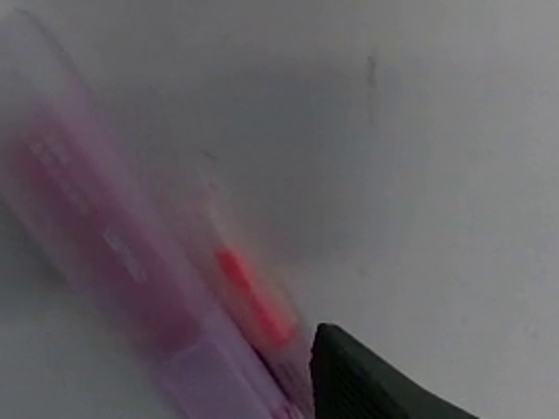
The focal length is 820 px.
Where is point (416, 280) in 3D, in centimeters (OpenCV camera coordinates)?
(3.0, 1.6, 18.8)

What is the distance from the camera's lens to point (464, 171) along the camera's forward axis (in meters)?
0.181

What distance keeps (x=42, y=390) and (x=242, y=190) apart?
60 mm

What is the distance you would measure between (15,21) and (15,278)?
0.050 m

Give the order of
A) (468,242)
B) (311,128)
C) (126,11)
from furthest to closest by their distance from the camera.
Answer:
(468,242), (311,128), (126,11)

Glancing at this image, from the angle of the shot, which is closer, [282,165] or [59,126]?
[59,126]

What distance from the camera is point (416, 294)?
19.0 centimetres

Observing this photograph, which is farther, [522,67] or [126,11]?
[522,67]

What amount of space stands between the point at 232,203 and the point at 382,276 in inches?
1.59

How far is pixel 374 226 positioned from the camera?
0.587 feet

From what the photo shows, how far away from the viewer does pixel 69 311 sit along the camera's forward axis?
0.163 metres

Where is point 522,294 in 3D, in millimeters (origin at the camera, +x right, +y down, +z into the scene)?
(56, 20, 199)

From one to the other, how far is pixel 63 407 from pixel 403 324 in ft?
0.260

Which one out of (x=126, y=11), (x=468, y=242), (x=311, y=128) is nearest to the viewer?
(x=126, y=11)

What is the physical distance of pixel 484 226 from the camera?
0.188 metres

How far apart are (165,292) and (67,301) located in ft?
0.069

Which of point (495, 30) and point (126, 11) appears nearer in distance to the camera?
point (126, 11)

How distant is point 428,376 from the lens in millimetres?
200

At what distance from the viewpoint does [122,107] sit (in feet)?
0.496

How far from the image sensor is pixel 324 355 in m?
0.137

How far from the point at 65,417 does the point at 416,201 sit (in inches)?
3.51

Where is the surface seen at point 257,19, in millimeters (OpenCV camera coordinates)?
(-4, -35, 153)

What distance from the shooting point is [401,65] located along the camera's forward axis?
0.167 m
